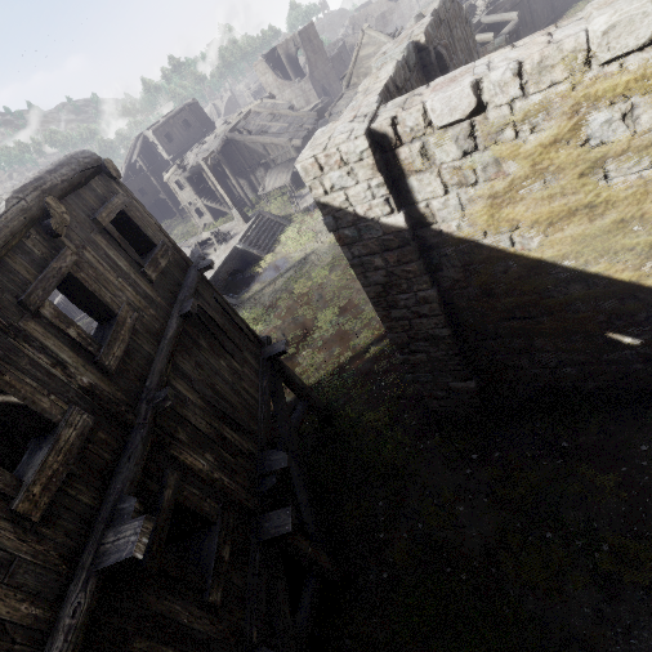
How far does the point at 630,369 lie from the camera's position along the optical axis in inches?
315

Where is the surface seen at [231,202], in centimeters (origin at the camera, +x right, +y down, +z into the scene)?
(-630, -804, 2697)

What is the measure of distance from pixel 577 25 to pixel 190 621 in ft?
27.5

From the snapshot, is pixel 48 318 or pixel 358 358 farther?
pixel 358 358

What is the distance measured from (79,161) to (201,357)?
3.98m

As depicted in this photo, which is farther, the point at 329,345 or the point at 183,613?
the point at 329,345

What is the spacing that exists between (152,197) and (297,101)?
67.3 feet

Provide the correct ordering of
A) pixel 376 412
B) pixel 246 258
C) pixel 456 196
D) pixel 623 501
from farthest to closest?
pixel 246 258
pixel 376 412
pixel 623 501
pixel 456 196

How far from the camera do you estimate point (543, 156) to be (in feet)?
19.2

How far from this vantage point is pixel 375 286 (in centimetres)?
811

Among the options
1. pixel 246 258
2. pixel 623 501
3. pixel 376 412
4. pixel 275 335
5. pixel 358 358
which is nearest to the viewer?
pixel 623 501

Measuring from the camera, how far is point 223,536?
5854 mm

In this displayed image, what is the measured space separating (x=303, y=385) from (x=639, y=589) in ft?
25.8

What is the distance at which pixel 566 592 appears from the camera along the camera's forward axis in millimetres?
6850

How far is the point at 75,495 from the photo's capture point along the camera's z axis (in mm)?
4254

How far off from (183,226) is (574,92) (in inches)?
1676

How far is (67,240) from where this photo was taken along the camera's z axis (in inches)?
231

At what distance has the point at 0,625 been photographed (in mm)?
3147

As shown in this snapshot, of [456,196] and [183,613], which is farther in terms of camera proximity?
[456,196]

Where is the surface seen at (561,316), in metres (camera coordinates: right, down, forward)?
(4.10, -0.15, 7.57)

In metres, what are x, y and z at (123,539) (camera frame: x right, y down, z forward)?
(-2.09, 2.19, 4.02)

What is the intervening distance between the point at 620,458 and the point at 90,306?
375 inches

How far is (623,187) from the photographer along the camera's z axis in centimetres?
583
